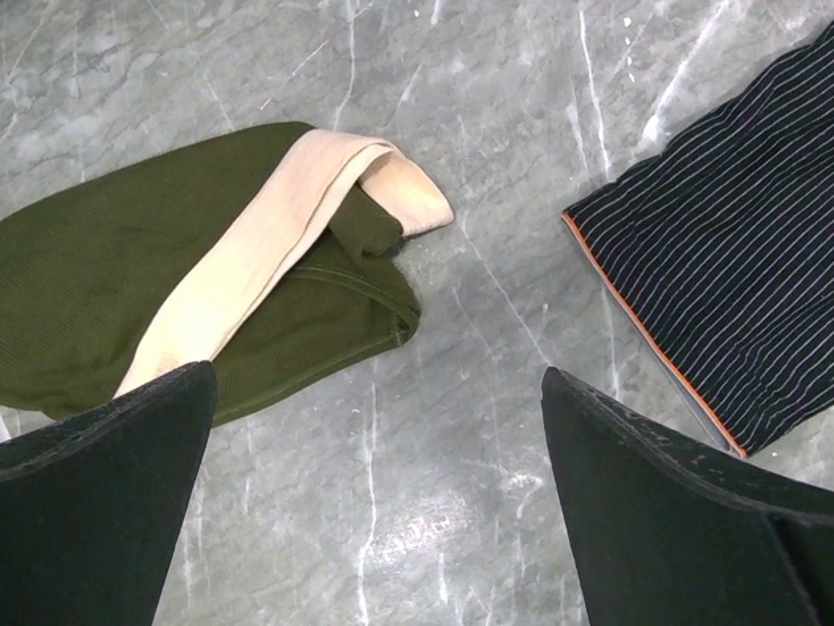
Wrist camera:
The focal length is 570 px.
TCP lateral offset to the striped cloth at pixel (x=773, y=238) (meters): right 0.193
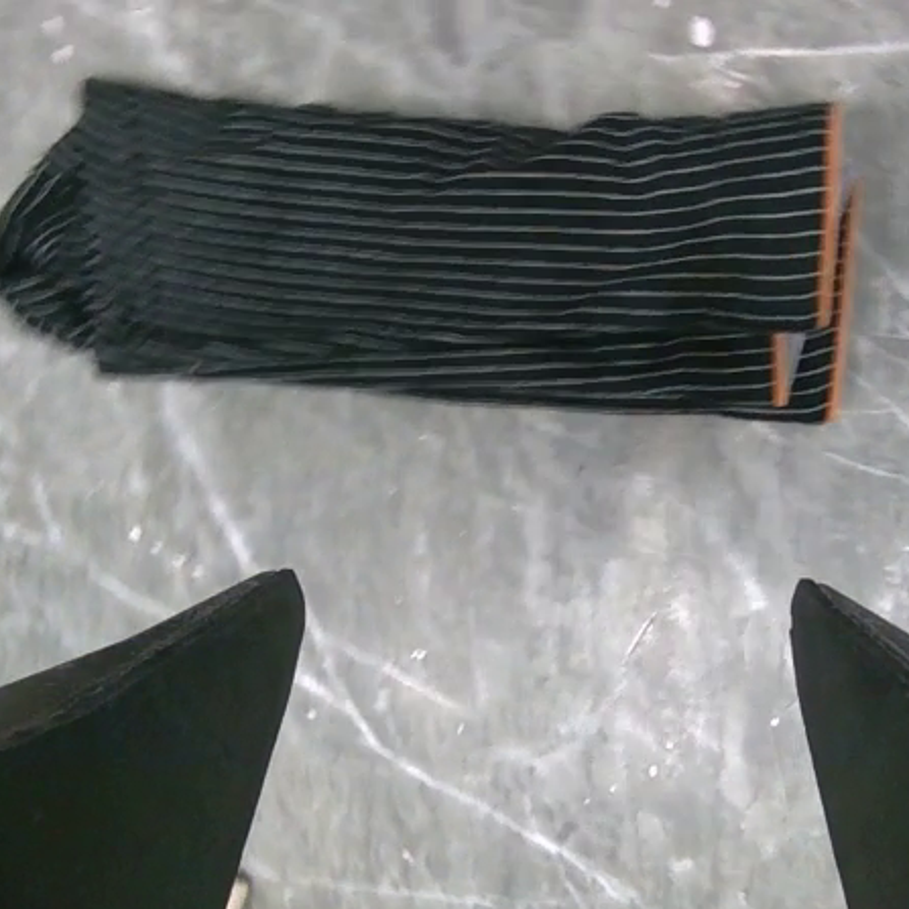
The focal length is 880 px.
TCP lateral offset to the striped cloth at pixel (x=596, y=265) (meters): right 0.010
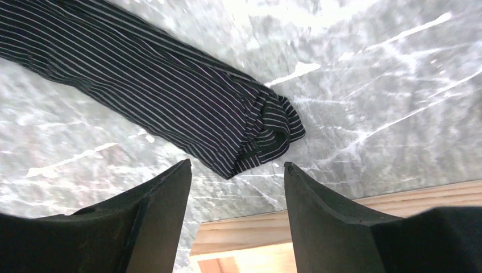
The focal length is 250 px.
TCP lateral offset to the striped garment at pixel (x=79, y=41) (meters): left 0.134
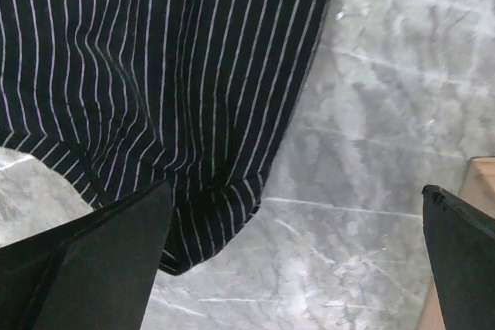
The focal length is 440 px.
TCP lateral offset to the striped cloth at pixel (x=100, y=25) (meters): left 0.067
